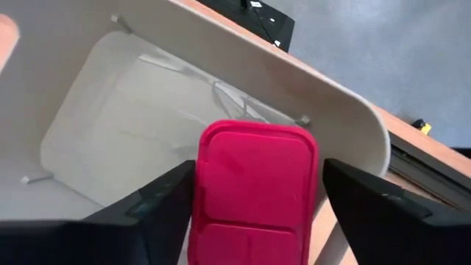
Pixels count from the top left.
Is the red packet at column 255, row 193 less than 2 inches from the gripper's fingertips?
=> Yes
